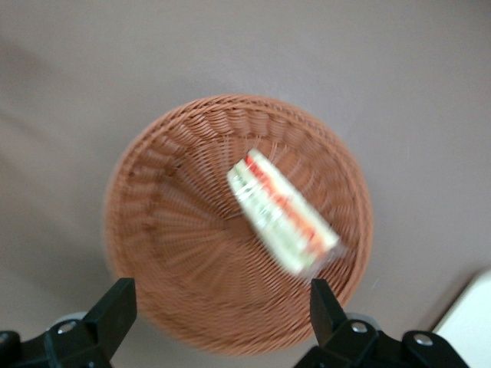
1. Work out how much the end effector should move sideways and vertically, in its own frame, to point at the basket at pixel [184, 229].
6.5 centimeters left, 3.3 centimeters down
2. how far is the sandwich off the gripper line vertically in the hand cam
1.3 centimeters up
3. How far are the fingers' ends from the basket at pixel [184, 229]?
21.5 centimeters
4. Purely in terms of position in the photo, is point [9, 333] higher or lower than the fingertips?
lower
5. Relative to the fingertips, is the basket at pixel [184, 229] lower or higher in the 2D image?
higher
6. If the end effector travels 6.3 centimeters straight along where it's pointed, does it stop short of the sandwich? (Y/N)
Y
